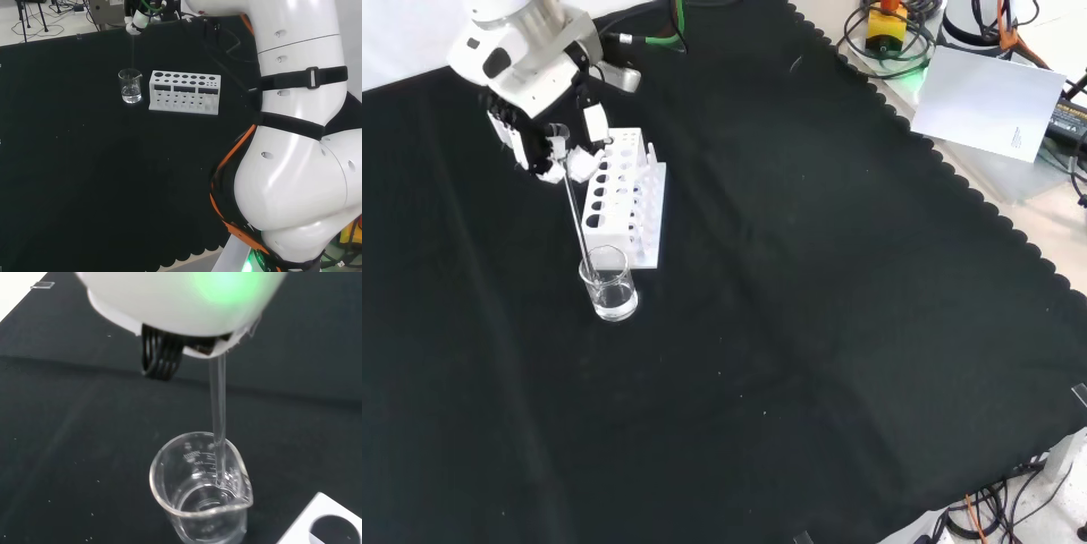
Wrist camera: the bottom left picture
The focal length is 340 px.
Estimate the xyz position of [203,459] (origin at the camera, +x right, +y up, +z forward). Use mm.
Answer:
(18, -42, 287)

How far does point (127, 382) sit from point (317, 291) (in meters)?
0.297

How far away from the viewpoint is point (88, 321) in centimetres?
54.8

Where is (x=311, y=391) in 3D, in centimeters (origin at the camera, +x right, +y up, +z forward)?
(14.4, 1.9, 38.9)

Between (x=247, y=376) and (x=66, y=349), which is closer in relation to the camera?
(x=247, y=376)

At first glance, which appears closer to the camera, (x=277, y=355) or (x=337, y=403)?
(x=337, y=403)

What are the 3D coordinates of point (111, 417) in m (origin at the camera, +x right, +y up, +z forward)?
(-0.086, -0.011, 0.418)

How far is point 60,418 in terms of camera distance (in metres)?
0.432

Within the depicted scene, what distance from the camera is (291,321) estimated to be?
46.6cm

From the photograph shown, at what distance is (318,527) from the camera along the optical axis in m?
0.219

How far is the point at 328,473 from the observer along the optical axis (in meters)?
0.328

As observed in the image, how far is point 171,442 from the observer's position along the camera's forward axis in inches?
10.30

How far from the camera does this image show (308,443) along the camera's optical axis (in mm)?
351

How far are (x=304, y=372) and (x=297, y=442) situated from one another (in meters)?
0.099

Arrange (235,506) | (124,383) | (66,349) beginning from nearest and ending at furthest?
(235,506) < (124,383) < (66,349)

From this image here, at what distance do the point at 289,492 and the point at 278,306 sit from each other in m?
0.280

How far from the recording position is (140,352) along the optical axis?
481 mm

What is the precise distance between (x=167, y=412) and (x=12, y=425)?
19.9cm

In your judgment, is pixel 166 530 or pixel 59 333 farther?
pixel 59 333

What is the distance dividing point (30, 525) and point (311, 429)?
301 mm

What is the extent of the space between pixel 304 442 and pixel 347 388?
8.6 cm

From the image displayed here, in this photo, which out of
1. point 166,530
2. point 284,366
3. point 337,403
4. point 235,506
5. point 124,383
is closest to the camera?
point 235,506

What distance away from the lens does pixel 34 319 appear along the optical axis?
579mm
